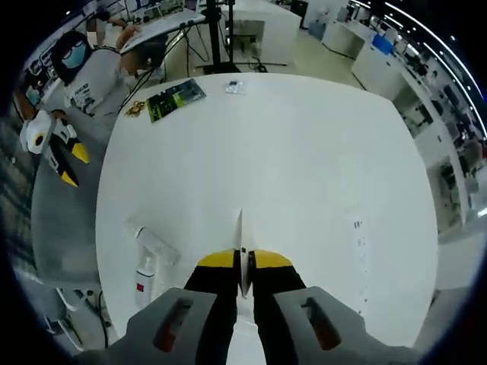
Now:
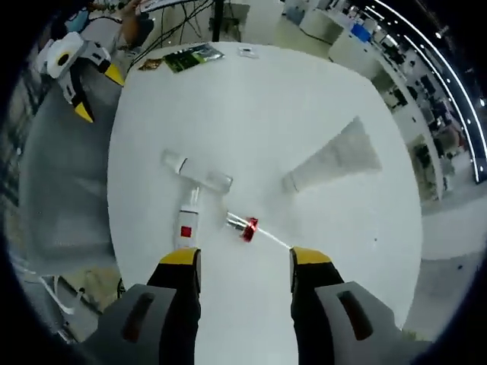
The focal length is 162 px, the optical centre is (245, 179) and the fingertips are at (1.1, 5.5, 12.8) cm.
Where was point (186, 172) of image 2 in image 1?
[142, 241]
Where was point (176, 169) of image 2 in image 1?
[135, 237]
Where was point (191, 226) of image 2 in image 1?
[143, 284]
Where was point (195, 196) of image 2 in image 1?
[148, 262]
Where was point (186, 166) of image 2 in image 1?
[142, 235]
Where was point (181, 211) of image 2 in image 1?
[137, 271]
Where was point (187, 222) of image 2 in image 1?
[141, 281]
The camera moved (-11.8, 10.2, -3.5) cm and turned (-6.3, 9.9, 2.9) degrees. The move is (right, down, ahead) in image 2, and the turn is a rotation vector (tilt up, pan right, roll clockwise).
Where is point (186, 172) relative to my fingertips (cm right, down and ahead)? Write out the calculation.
Match in image 1: (142, 241)
Lens distortion: too large to triangulate
Depth by eye: about 23.3 cm
Right of the camera: about -8.8 cm
Down from the camera: about -1.0 cm
From the fingertips = (right, down, depth) - fingertips = (-8.8, -1.0, 23.3) - (1.1, 5.5, 12.8) = (-9.9, -6.5, 10.5) cm
Between the fingers? no
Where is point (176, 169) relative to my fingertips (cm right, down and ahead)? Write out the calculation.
Match in image 1: (135, 237)
Lens distortion: too large to triangulate
Depth by eye: about 23.2 cm
Right of the camera: about -10.5 cm
Down from the camera: about -1.5 cm
From the fingertips = (right, down, depth) - fingertips = (-10.5, -1.5, 23.2) - (1.1, 5.5, 12.8) = (-11.6, -7.0, 10.4) cm
Between the fingers? no
